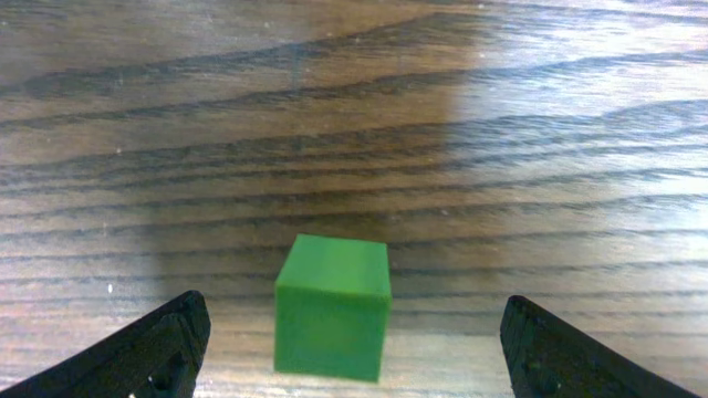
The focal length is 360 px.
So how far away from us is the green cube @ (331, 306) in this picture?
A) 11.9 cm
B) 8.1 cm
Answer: B
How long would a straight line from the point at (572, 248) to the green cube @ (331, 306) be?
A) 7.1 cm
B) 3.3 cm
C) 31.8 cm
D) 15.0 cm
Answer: A
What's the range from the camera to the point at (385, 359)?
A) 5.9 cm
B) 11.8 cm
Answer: B
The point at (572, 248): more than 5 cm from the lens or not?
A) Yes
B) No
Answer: A
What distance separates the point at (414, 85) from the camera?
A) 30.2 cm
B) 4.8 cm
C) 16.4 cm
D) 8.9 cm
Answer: D
